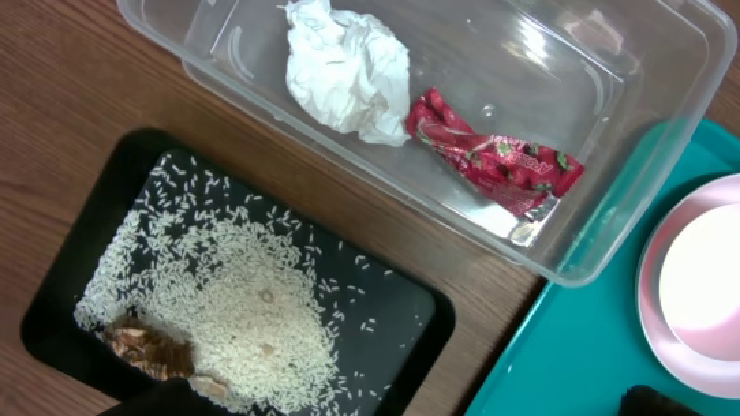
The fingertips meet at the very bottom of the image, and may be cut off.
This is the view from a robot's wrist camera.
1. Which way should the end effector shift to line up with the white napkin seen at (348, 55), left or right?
Left, I think.
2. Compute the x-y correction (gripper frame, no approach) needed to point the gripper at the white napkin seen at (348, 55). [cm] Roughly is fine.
You'd move 4 centimetres to the left and 6 centimetres up.
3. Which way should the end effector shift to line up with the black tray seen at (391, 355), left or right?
Left, I think.
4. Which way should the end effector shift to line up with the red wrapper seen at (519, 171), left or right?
Right, I think.
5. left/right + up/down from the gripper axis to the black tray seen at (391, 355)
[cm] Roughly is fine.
To line the gripper up with the black tray seen at (391, 355) in its own frame, it should move 1 centimetre to the left and 17 centimetres down.
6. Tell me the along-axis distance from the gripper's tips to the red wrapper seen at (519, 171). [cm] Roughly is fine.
23 centimetres ahead.
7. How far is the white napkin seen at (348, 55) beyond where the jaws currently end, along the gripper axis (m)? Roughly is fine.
0.26 metres in the pointing direction.
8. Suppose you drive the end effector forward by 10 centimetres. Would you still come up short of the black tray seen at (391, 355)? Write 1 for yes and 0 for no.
1
